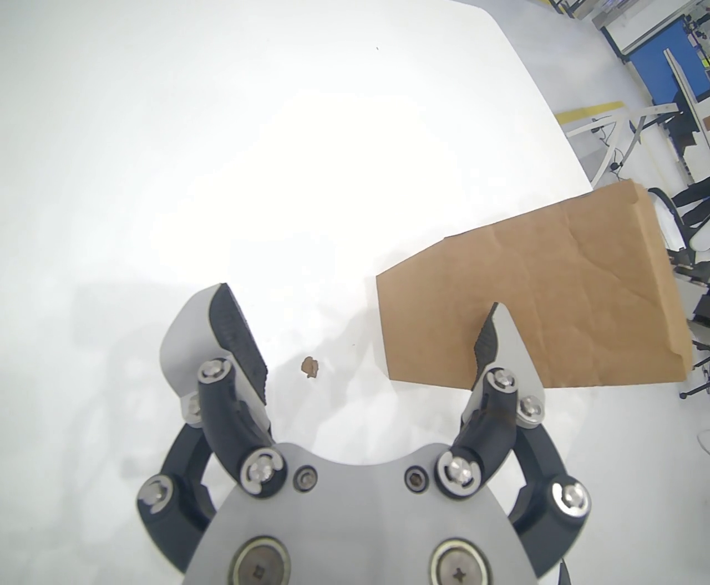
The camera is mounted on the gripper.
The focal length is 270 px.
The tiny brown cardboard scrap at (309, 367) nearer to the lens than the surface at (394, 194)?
yes
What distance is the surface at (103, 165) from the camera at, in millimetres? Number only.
141
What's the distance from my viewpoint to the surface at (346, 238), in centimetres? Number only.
20.6
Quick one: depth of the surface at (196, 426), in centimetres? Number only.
8.1
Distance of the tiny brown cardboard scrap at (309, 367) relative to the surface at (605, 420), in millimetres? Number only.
487
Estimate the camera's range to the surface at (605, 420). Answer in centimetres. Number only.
38.5
